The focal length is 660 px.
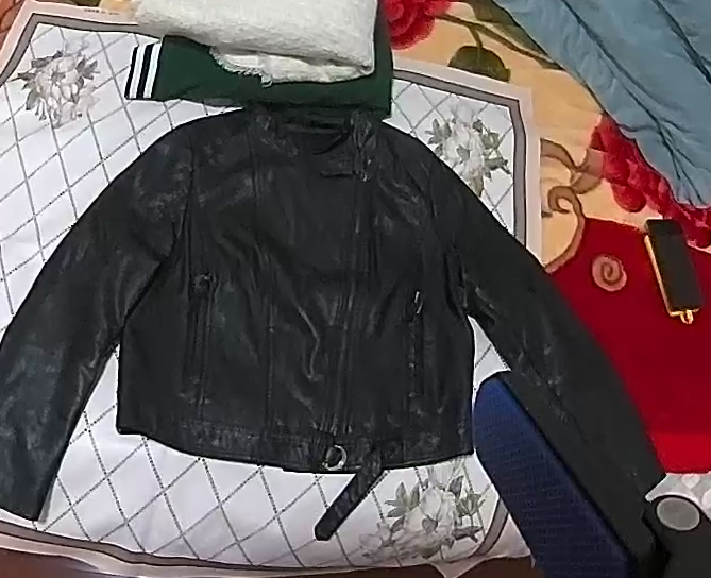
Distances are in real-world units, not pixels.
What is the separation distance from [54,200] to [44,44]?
282 millimetres

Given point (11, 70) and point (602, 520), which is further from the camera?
point (11, 70)

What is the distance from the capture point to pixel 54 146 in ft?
2.52

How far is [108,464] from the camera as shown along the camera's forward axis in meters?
0.63

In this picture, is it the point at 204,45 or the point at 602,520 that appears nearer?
the point at 602,520

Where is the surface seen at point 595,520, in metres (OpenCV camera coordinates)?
(0.036, 0.034, 0.086)

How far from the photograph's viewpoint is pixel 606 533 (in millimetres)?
84

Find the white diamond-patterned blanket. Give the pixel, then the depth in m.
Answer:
(28, 198), 0.732 m

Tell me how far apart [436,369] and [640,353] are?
302 millimetres

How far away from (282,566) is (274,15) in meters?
0.66

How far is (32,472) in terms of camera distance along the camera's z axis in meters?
0.61

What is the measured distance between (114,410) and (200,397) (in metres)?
0.09

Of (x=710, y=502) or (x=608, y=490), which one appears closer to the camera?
(x=608, y=490)

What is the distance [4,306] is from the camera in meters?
0.67

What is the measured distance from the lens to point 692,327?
0.83 meters

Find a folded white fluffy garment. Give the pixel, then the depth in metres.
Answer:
(267, 1), 0.763 metres

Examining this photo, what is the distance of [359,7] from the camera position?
2.581 ft

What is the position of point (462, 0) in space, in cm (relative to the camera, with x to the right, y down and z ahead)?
(19.8, -46.8, 101.4)

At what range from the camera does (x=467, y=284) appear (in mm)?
772
